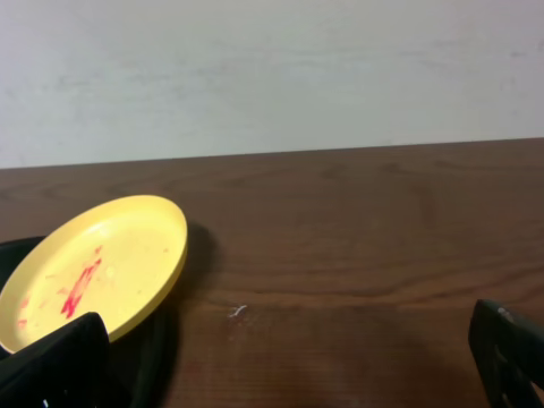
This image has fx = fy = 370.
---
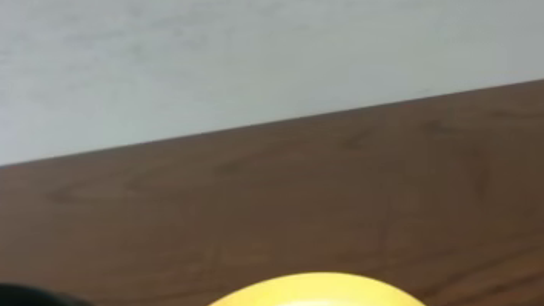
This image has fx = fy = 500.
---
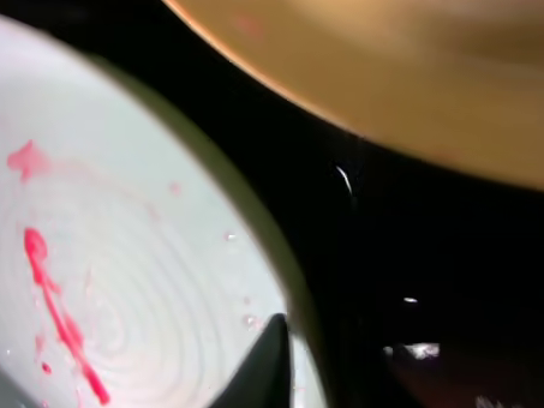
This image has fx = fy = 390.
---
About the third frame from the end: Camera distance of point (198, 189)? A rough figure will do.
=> Roughly 0.56m.
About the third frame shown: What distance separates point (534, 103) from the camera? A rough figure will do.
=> Roughly 0.06m.
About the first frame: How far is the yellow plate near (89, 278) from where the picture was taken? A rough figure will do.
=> Roughly 0.36m.
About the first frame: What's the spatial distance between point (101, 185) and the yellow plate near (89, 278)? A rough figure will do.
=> Roughly 0.28m.
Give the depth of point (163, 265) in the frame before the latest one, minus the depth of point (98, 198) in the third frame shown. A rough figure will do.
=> 0.32m.
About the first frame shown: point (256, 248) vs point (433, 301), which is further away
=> Point (256, 248).
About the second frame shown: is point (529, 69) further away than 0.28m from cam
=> Yes.
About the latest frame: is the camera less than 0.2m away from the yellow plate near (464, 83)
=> Yes.
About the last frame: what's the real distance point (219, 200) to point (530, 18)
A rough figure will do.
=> Roughly 0.07m.
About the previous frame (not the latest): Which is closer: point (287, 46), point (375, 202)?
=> Point (375, 202).
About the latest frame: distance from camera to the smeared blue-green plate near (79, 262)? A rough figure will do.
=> Roughly 0.13m.
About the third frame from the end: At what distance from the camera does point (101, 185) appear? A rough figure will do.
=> Roughly 0.61m.
